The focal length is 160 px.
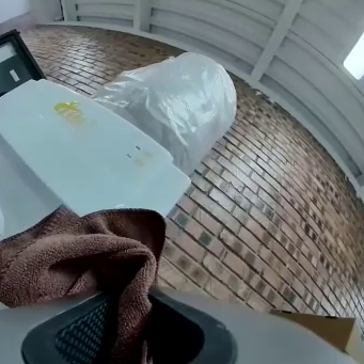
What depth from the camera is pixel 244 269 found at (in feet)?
1.873

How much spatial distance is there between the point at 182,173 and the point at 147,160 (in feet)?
0.109

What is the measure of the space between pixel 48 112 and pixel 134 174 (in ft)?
0.419

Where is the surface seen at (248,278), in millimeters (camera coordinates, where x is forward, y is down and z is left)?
(561, 348, -271)

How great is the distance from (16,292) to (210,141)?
395 mm

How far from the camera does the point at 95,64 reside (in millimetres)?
968

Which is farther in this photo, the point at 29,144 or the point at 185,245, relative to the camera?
the point at 185,245

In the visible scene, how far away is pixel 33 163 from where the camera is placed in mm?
103

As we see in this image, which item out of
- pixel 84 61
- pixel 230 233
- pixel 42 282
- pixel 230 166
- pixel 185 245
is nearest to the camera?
pixel 42 282

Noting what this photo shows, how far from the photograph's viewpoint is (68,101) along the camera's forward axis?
0.151m

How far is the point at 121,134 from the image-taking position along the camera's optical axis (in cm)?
14.8

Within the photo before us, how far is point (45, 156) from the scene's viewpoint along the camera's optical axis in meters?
0.111

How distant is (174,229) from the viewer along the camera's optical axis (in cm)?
55.7

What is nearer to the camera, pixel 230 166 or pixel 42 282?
pixel 42 282

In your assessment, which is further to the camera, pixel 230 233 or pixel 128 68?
pixel 128 68

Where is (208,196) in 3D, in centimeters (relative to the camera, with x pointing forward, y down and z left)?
(66.7, 5.8, -10.8)

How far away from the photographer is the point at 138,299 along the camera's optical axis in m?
0.067

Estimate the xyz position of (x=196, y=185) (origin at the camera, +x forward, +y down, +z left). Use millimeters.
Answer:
(676, 13, -61)

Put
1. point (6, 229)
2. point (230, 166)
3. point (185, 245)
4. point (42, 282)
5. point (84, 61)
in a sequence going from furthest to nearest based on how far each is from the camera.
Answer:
point (84, 61), point (230, 166), point (185, 245), point (6, 229), point (42, 282)

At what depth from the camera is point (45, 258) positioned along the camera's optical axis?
0.069 m

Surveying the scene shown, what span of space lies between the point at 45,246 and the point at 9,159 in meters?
0.150

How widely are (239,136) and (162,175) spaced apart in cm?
89.4

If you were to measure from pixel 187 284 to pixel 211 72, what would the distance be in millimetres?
606
